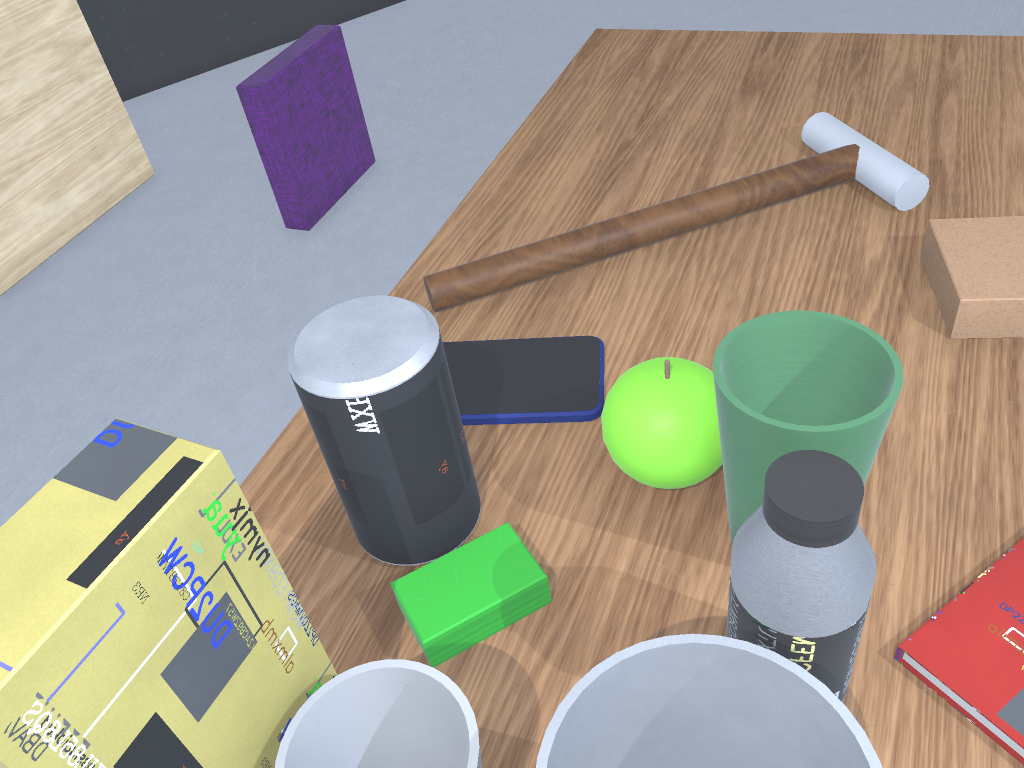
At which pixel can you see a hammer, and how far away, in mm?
(691, 213), 592 mm

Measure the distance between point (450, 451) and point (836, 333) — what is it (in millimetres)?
174

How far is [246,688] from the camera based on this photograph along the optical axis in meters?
0.270

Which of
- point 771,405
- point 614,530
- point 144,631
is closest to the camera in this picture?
point 144,631

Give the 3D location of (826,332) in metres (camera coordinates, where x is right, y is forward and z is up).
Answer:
(0.131, 0.364, 0.022)

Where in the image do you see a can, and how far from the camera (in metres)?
(388, 426), 0.362 metres

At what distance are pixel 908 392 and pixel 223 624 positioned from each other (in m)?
0.375

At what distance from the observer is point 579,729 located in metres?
0.263

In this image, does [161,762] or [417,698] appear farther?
[417,698]

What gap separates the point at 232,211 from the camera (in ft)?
7.170

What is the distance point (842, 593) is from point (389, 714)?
6.33 inches

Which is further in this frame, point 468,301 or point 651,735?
point 468,301

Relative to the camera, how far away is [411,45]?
285.2 cm

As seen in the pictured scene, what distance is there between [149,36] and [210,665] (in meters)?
2.977

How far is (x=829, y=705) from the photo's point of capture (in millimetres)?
241

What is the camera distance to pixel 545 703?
36.8 centimetres

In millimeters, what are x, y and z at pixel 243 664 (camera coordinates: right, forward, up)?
(-82, 266, -86)

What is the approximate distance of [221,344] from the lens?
70.04 inches

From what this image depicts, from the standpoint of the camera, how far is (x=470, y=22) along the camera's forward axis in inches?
115.54
